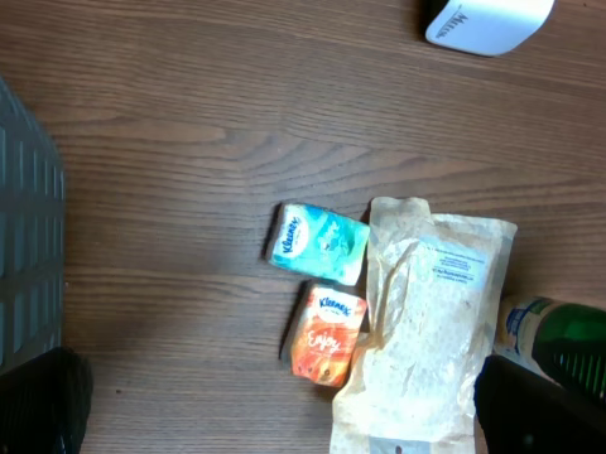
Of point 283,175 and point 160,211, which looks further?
point 283,175

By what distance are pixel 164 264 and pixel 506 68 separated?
14.58 inches

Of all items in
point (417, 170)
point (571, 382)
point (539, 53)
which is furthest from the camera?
point (539, 53)

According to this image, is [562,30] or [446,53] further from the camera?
[562,30]

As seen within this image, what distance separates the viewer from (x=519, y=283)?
1.353 ft

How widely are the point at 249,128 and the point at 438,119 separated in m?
0.178

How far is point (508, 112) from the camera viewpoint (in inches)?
16.09

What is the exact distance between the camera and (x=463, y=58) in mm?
397

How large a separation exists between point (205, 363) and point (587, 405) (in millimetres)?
304

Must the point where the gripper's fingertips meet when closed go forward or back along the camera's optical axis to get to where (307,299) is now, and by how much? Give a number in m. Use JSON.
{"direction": "forward", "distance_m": 0.237}

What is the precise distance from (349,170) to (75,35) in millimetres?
247

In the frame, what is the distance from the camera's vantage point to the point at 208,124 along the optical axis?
13.18 inches

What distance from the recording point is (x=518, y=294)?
1.352 feet

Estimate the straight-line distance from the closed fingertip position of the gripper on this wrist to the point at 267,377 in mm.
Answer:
271

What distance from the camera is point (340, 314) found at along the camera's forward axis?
337 mm

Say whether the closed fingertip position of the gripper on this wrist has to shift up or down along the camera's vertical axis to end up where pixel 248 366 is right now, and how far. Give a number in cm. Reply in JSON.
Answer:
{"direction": "down", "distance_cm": 8.4}

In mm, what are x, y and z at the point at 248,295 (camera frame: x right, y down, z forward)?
(-47, 58, 343)

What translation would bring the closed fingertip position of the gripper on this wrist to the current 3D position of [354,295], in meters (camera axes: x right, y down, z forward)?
(0.047, 0.022, 0.243)

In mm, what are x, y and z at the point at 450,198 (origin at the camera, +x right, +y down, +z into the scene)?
(137, -27, 392)

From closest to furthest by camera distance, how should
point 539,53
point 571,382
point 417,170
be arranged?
point 571,382, point 417,170, point 539,53

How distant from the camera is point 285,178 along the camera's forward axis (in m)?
0.351

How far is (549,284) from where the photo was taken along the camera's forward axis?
42.1cm

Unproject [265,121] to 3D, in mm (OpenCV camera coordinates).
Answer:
(-32, -89, 347)

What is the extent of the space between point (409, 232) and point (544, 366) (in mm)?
139

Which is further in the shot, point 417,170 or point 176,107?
point 417,170

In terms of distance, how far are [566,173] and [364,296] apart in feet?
0.830

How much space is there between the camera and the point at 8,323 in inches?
6.79
